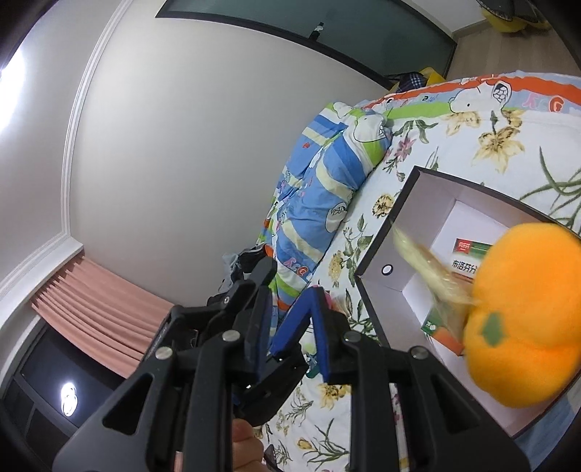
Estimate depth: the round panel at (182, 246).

I can't spot any round panel.

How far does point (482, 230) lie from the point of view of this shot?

0.238 m.

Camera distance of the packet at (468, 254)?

0.233 m.

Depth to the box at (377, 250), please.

0.339 m.

